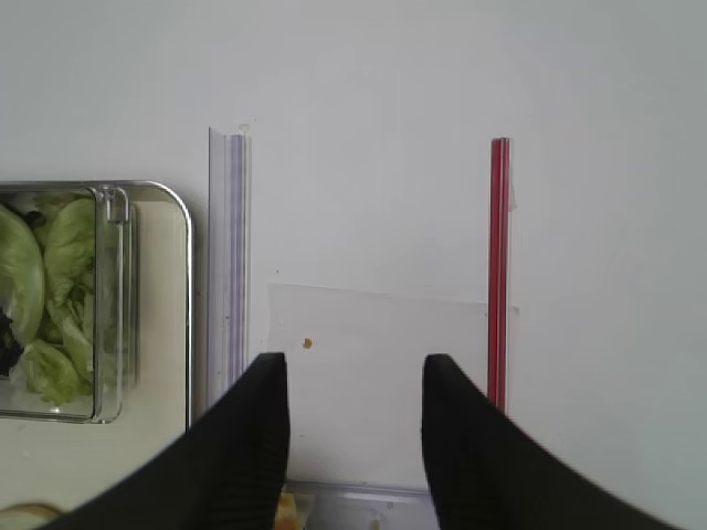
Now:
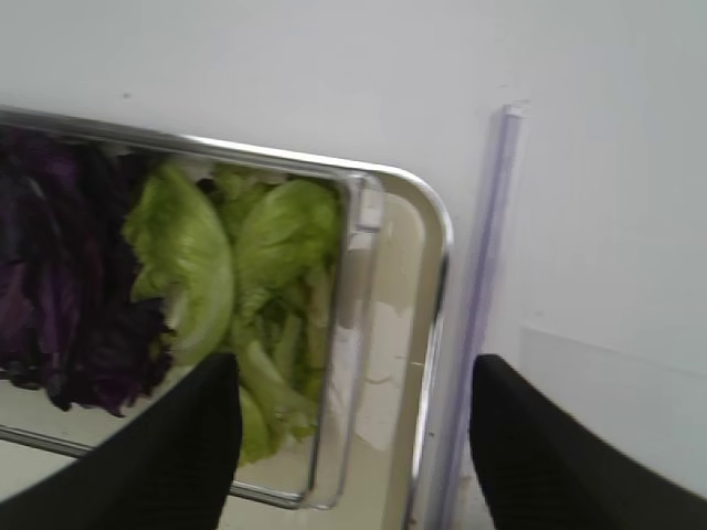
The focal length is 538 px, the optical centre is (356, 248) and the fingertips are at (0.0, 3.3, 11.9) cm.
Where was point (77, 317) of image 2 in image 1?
out of view
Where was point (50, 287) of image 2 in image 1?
out of view
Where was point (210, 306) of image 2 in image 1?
[29, 297]
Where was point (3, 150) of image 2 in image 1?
out of view
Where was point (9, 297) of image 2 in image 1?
out of view
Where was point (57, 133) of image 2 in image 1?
out of view
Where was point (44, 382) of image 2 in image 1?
out of view
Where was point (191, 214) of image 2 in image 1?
[13, 233]
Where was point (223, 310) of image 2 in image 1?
[38, 298]
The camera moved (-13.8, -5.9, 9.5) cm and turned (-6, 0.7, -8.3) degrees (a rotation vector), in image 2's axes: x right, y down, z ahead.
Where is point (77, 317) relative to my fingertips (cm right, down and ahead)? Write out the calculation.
Match in image 1: out of view, so can't triangulate
Estimated depth ≈ 24.3 cm
Right of the camera = (x − centre x) × depth ÷ focal length = (77 − 356) × 24.3 ÷ 538 = -12.6 cm
Down from the camera = (y − centre y) × depth ÷ focal length = (317 − 248) × 24.3 ÷ 538 = 3.1 cm
Offset = (right, down, depth) − fingertips = (-12.6, 3.1, 24.3) − (0.0, 3.3, 11.9) = (-12.6, -0.2, 12.4) cm
Is that point where the fingertips would close? no
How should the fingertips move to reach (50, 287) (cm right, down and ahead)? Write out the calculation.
Match in image 1: out of view, so can't triangulate
Estimated depth ≈ 24.3 cm
Right of the camera = (x − centre x) × depth ÷ focal length = (50 − 356) × 24.3 ÷ 538 = -13.8 cm
Down from the camera = (y − centre y) × depth ÷ focal length = (287 − 248) × 24.3 ÷ 538 = 1.8 cm
Offset = (right, down, depth) − fingertips = (-13.8, 1.8, 24.3) − (0.0, 3.3, 11.9) = (-13.8, -1.5, 12.4) cm
Is that point where the fingertips would close? no
